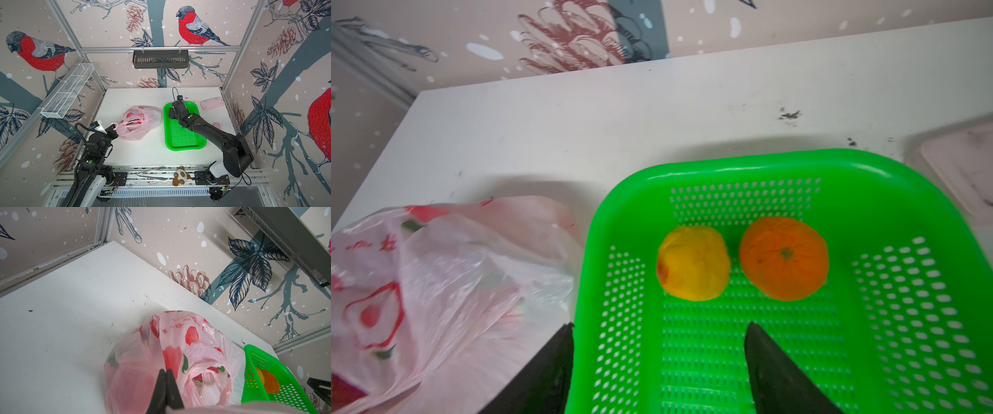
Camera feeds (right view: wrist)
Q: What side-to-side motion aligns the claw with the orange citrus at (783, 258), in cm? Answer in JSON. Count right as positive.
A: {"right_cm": 10}
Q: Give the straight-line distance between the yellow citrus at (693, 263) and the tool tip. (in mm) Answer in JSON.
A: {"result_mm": 107}
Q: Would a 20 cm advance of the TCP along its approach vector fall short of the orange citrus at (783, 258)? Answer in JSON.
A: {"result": false}
